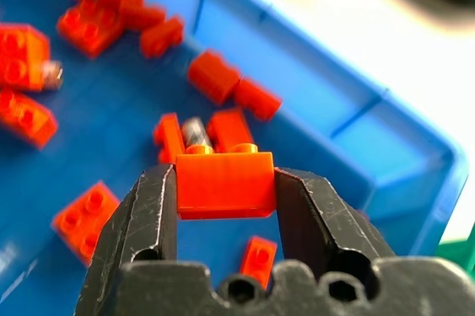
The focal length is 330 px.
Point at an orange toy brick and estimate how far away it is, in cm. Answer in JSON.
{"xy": [80, 223], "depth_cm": 15.8}
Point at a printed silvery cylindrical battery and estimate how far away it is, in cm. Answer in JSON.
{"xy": [192, 129], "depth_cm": 19.0}
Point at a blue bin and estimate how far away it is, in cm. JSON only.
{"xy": [8, 281], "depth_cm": 15.9}
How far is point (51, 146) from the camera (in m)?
0.18
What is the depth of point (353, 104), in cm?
19.7
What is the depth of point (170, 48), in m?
0.22
